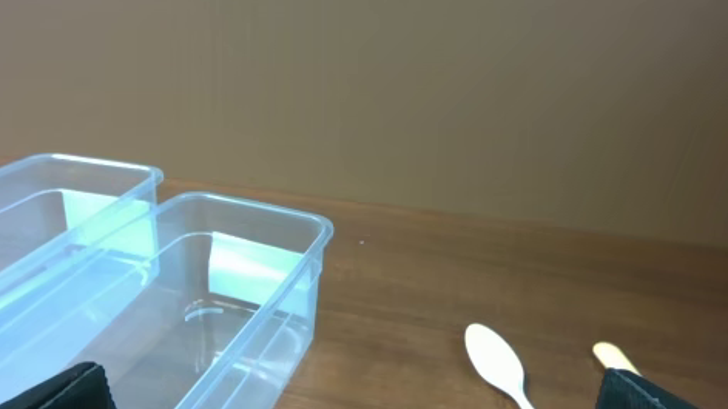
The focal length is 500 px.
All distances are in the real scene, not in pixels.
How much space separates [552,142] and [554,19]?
0.445 feet

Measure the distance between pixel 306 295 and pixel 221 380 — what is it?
0.111 metres

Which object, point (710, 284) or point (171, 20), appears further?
point (171, 20)

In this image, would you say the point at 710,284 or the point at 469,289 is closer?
the point at 469,289

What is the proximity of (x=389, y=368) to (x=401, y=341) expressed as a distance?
3.3cm

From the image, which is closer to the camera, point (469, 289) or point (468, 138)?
point (469, 289)

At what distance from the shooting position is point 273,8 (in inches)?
22.23

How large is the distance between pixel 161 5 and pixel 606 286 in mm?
580

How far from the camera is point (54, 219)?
17.98 inches

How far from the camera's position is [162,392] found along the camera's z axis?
1.083ft

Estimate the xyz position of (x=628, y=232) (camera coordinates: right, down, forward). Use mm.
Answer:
(322, 34, 614)

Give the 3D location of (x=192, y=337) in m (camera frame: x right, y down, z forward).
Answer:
(-0.132, 0.102, 0.381)

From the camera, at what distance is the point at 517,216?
0.626 m

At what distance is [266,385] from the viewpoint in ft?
1.061

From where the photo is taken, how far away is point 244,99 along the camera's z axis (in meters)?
0.616

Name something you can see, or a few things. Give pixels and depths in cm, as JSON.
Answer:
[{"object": "white spoon", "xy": [497, 363], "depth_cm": 37.2}]

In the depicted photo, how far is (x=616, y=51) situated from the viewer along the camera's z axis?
1.737 feet

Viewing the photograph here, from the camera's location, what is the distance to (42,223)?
0.444 metres
